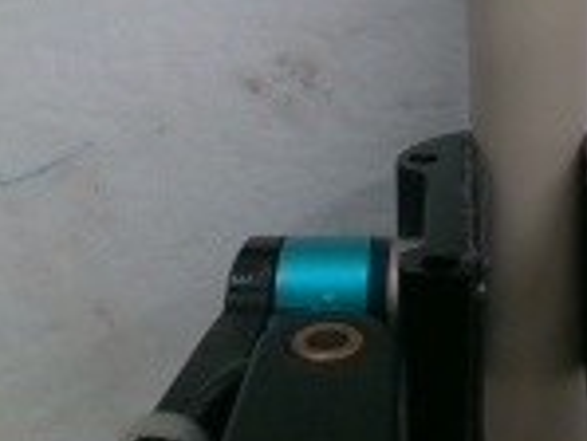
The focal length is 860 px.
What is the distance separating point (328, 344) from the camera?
71mm

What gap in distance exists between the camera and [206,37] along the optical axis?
128 mm

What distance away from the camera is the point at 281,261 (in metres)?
0.085

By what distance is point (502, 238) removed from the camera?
3.55 inches

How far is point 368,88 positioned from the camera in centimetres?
12.1

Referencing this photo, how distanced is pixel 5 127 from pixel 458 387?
0.080 m

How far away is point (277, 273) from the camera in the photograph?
0.084 m

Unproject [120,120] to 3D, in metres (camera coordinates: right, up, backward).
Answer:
(-0.024, 0.014, -0.126)

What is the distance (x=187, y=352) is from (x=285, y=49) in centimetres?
4.5

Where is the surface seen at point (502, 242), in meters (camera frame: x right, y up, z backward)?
(0.023, -0.002, -0.090)

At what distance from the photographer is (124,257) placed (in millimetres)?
119

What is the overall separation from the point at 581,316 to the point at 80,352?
63 mm

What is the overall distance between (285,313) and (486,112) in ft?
0.098

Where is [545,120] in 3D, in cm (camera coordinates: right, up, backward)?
(2.6, 1.0, -8.6)

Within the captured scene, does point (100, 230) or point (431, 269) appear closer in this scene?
point (431, 269)

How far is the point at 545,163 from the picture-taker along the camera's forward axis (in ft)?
0.288

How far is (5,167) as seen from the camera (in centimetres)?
12.6

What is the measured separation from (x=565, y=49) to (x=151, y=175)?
0.061 metres

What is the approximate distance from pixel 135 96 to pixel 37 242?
24 mm
